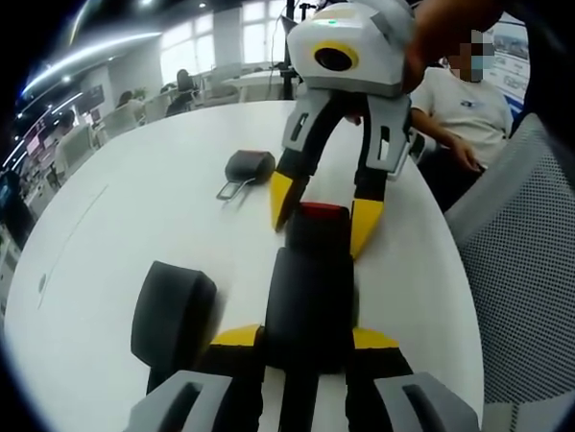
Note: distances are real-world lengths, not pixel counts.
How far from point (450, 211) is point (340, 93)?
7.25 inches

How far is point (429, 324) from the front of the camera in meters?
0.106

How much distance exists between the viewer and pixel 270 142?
12.89 inches

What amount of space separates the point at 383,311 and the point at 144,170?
419 mm

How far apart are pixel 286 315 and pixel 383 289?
3.16 inches

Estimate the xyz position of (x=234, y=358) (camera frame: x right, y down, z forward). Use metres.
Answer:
(-0.024, 0.060, 0.070)

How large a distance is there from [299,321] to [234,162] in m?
0.191

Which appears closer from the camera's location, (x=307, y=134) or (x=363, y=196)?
(x=363, y=196)

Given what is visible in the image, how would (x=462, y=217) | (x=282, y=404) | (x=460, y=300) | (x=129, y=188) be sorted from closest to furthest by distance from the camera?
(x=282, y=404)
(x=460, y=300)
(x=462, y=217)
(x=129, y=188)

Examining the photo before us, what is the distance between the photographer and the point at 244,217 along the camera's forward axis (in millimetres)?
197

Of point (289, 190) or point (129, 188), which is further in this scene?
point (129, 188)

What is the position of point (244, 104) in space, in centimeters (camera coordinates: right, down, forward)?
(-15.1, -38.2, 61.0)

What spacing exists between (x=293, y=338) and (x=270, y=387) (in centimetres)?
4.2

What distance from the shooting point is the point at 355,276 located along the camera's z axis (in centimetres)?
14.3

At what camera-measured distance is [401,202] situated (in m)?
0.206

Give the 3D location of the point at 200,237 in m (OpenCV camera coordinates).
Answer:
(-0.083, 0.019, 0.180)

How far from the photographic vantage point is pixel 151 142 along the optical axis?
440mm

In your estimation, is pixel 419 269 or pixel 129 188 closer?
pixel 419 269

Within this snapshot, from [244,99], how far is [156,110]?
2.267 meters

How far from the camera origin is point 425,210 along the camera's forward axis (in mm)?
194

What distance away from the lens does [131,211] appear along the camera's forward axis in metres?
0.221

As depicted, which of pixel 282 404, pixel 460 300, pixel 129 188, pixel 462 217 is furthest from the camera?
pixel 129 188

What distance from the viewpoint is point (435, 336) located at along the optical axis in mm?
98
